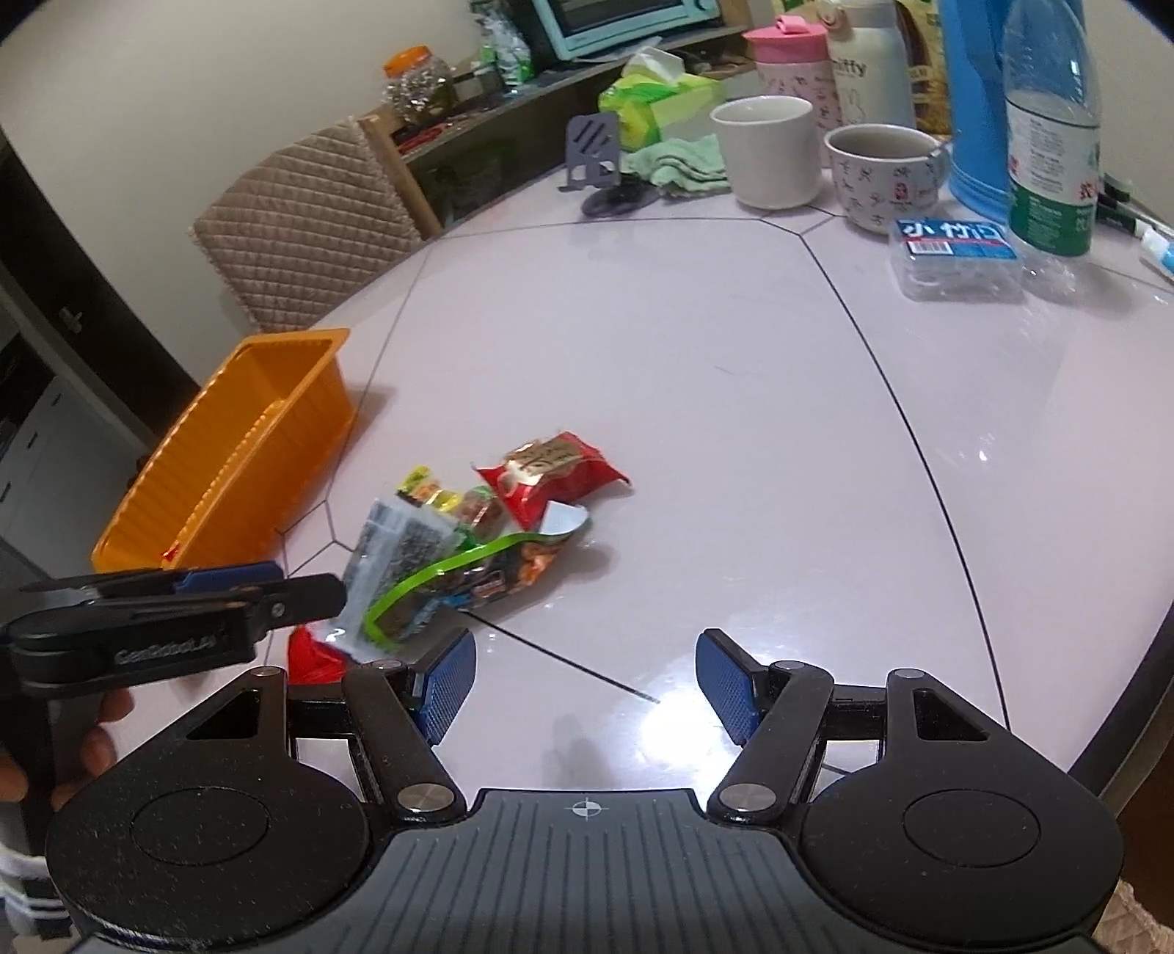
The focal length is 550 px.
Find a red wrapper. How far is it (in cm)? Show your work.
Pixel: (560, 468)
Edges: (502, 499), (600, 452)
Span in the image = √((600 − 502)² + (499 − 452)²) = 109 px
Physical span ≈ 5.2 cm
Depth = focal length × physical span ÷ span in the image = 550 × 5.2 ÷ 109 = 26.2 cm
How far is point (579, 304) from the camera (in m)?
0.39
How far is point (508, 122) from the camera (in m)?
1.19
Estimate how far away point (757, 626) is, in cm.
21.3
